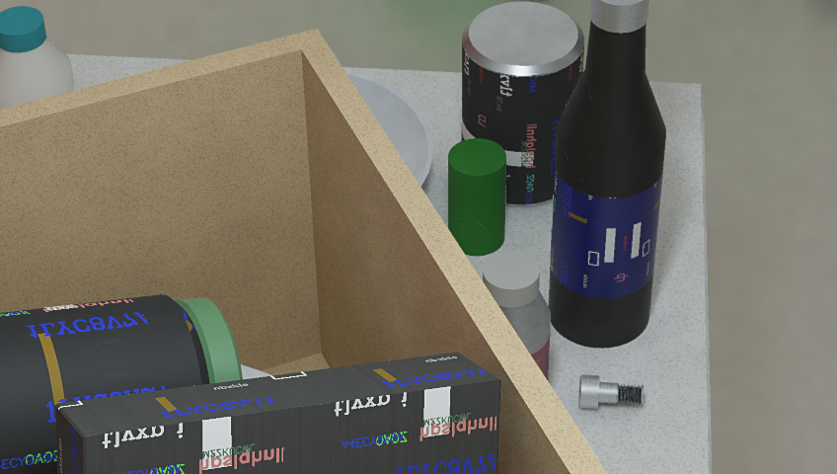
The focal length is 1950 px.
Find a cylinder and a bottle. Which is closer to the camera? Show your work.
Cylinder: at (477, 196), depth ~ 115.9 cm
Bottle: at (607, 186), depth ~ 104.9 cm
Depths: 104.9 < 115.9
Closer to the camera: bottle
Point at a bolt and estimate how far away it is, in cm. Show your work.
Position in the image: (606, 392)
Edges: (579, 390), (642, 395)
Apparent size = sqrt((642 - 579)**2 + (395 - 390)**2) = 63 px
Actual size ~ 3.6 cm
Distance = focal length * actual size / apparent size = 1950 * 3.6 / 63 = 111.4 cm
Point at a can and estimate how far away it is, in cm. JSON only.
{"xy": [520, 89], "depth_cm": 115.8}
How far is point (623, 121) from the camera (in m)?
1.030
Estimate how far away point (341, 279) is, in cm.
103.6
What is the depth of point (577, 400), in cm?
110.1
